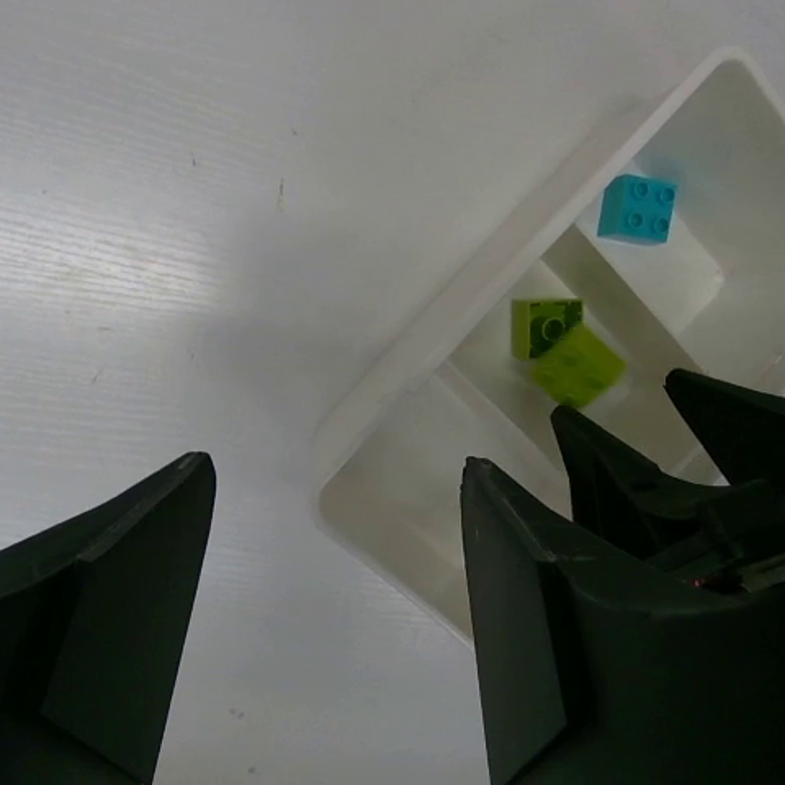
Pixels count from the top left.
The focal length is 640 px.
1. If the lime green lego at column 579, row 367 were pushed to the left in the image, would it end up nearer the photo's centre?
Yes.
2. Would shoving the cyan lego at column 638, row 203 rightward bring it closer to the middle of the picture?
No.
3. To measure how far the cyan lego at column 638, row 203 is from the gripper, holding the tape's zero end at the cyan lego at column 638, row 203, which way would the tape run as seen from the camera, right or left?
Left.
